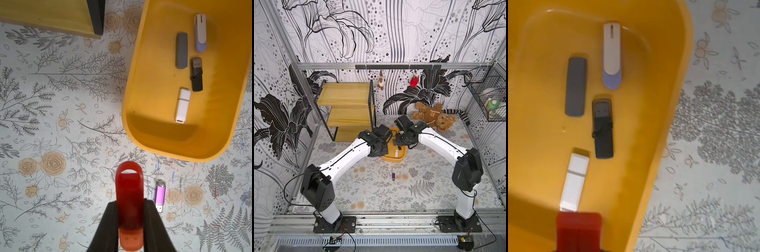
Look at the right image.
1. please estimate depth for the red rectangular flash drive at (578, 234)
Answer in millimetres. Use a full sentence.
The red rectangular flash drive at (578, 234) sits 80 mm from the camera.
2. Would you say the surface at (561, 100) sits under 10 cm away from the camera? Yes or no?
No
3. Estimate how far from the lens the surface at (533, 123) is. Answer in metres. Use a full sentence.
Seen from the camera, the surface at (533, 123) lies at a depth of 0.220 m.
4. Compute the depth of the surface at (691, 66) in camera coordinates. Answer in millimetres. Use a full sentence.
From where the picture was taken, the surface at (691, 66) is about 245 mm away.
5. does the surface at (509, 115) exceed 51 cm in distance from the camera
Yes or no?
No
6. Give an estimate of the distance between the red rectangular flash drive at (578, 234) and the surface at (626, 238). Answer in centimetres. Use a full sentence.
The vector from the red rectangular flash drive at (578, 234) to the surface at (626, 238) has a length of 10.2 cm.
